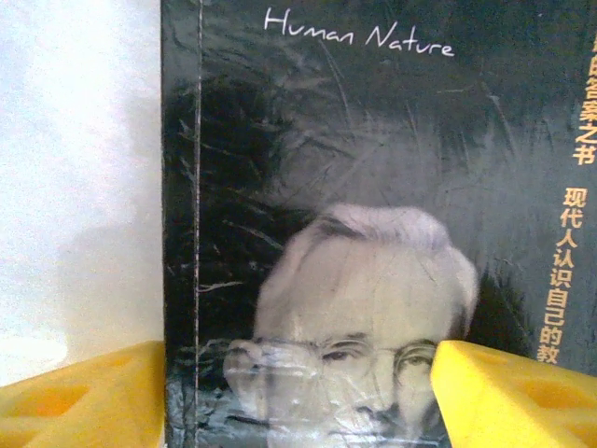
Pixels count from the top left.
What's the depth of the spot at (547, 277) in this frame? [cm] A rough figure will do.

I'd say 9 centimeters.

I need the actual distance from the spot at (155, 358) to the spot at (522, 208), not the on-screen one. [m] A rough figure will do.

Approximately 0.09 meters.

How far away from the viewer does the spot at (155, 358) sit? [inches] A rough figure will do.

Somewhere near 3 inches.

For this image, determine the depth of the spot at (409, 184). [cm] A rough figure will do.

I'd say 8 centimeters.

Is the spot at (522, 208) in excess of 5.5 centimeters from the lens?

Yes.

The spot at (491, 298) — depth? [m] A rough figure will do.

Roughly 0.09 meters from the viewpoint.

